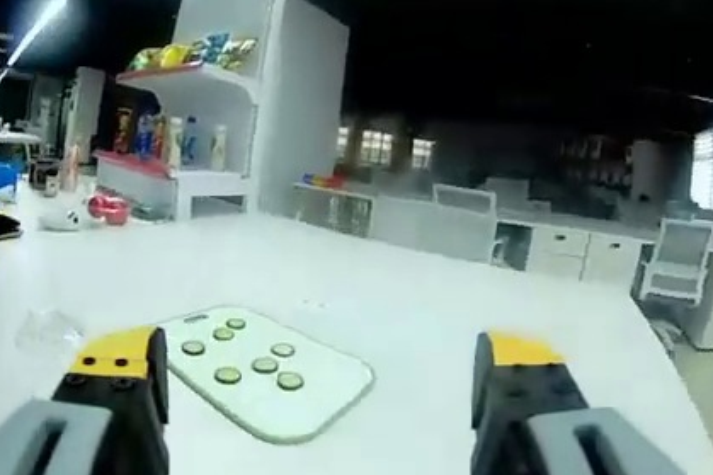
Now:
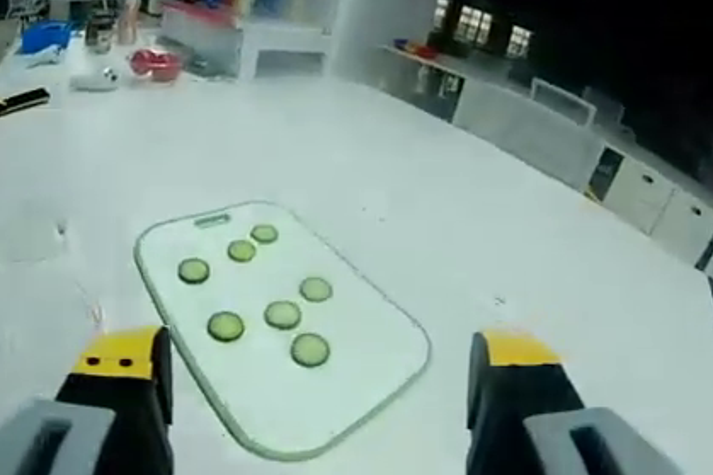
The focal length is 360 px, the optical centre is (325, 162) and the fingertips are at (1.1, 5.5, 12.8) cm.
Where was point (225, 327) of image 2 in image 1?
[227, 375]
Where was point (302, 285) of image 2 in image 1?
[272, 348]
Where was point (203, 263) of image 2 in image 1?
[198, 342]
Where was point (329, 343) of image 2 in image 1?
[302, 376]
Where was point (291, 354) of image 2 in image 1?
[278, 384]
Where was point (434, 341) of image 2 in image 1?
[375, 367]
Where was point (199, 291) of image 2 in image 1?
[202, 358]
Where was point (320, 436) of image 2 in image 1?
[311, 426]
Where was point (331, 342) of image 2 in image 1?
[303, 376]
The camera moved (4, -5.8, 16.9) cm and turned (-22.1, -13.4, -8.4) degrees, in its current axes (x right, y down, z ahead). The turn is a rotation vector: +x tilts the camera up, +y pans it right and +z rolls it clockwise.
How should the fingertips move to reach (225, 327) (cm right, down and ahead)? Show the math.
In image 1: (227, 375)
Lens distortion: too large to triangulate
Depth by eye ≈ 27.2 cm
Right of the camera ≈ -8.4 cm
Down from the camera ≈ 13.9 cm
From the fingertips = (right, down, depth) - fingertips = (-8.4, 13.9, 27.2) - (1.1, 5.5, 12.8) = (-9.5, 8.4, 14.4) cm
Would closing now pinch that exact spot? no
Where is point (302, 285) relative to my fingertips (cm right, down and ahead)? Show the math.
In image 1: (272, 348)
Lens distortion: too large to triangulate
Depth by eye ≈ 34.2 cm
Right of the camera ≈ -2.3 cm
Down from the camera ≈ 12.1 cm
From the fingertips = (right, down, depth) - fingertips = (-2.3, 12.1, 34.2) - (1.1, 5.5, 12.8) = (-3.4, 6.6, 21.4) cm
Would closing now pinch that exact spot? no
